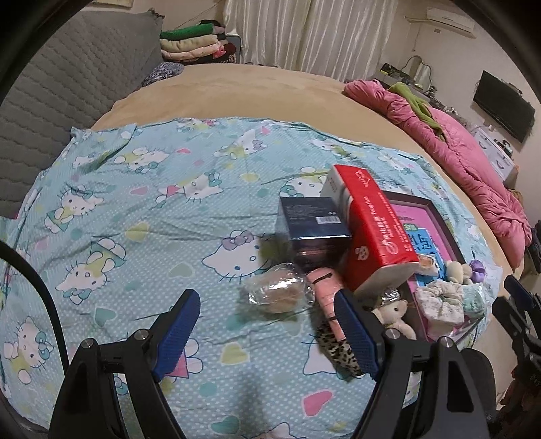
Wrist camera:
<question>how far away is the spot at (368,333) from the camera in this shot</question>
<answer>3.0 inches</answer>
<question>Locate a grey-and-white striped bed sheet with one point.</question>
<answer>not found</answer>
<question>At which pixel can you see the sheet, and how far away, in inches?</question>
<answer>(135,216), 10.5 inches</answer>
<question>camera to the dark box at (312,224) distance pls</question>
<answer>9.2 inches</answer>
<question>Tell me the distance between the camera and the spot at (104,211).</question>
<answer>10.2 inches</answer>
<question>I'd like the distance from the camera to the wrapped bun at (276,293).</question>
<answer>8.1 inches</answer>
